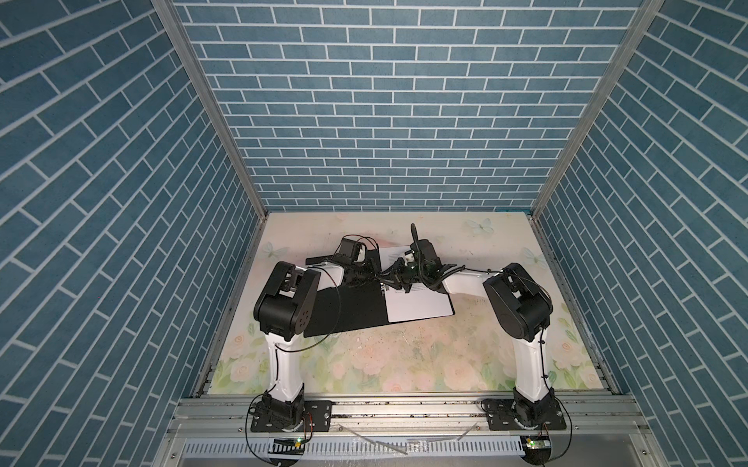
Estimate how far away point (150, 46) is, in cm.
68.7
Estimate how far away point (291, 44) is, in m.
0.792
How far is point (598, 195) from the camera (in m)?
0.906
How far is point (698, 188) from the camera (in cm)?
61.3
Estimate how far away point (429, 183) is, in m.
1.167
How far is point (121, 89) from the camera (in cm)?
60.9
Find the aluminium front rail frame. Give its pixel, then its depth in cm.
(216, 430), 73.7 cm
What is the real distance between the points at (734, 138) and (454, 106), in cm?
63.2
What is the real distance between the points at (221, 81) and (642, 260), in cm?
129.3
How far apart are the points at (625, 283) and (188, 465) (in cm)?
123.1
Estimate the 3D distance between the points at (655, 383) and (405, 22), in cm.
112.1
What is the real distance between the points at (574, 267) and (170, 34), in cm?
142.0
